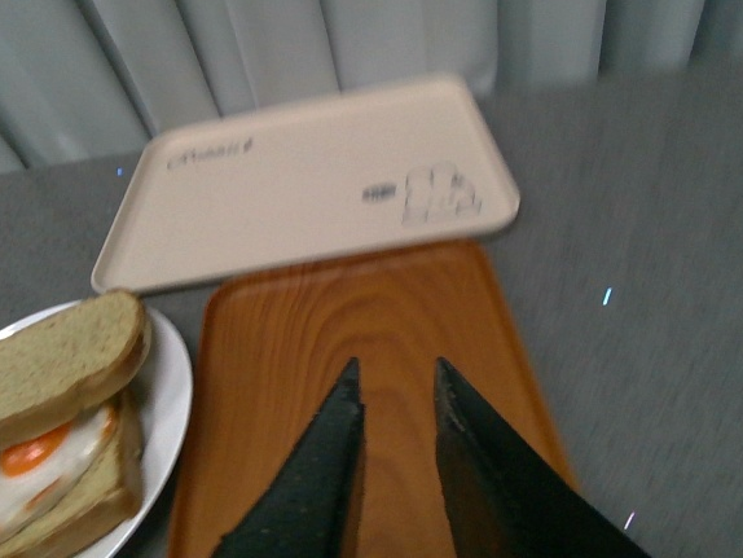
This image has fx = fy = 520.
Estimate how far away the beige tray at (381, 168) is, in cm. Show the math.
Physical span: about 38.3 cm
Opposite edges: (118, 213), (496, 149)
Apparent span = sqrt((496 - 118)^2 + (213 - 149)^2) = 383 px
Distance = focal length * physical span / apparent span = 520 * 38.3 / 383 = 52.0 cm
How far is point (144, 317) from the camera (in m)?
0.347
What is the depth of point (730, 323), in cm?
32.2
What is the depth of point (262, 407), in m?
0.343
